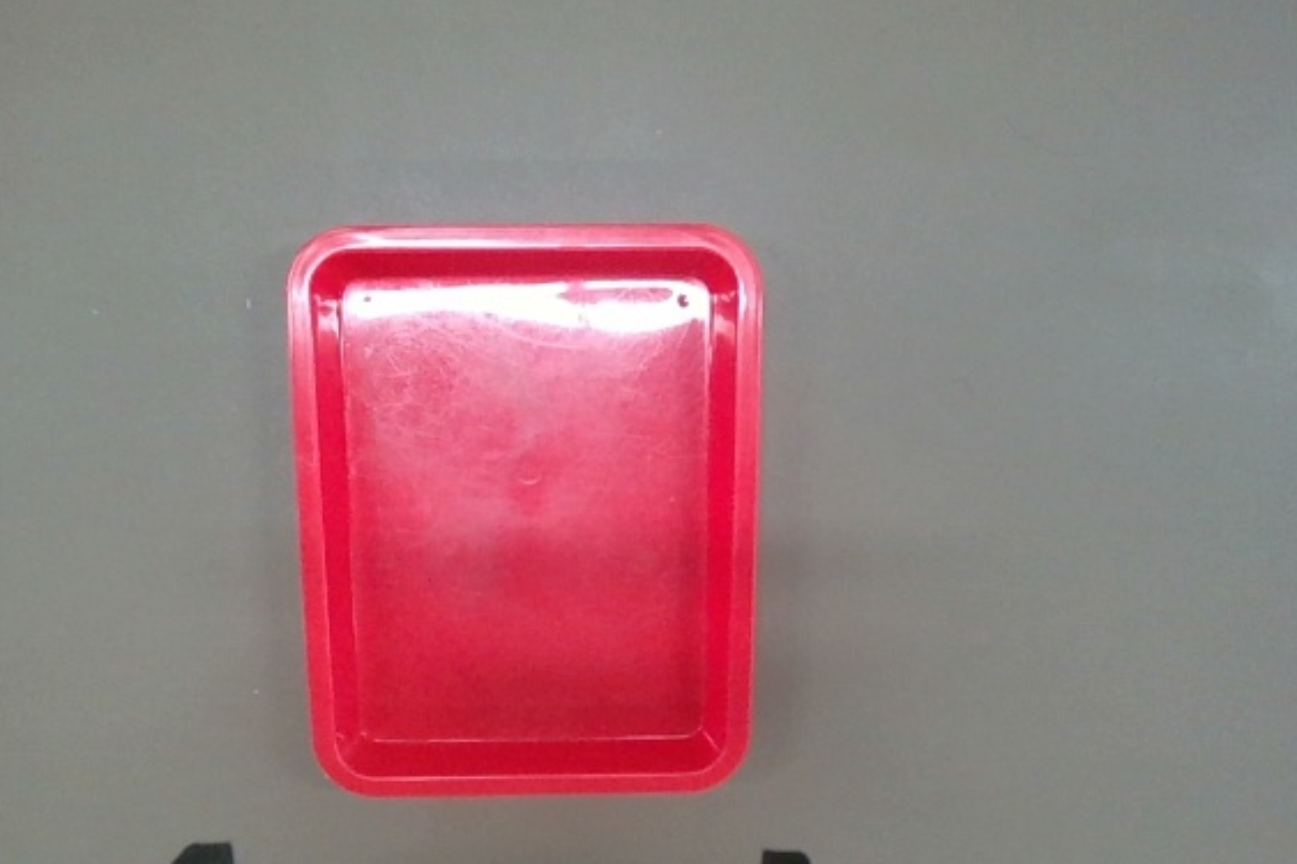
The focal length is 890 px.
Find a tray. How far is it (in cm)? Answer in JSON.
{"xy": [526, 402], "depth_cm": 53.2}
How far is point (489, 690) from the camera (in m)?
0.56
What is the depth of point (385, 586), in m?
0.55
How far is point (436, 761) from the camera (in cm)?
55.4
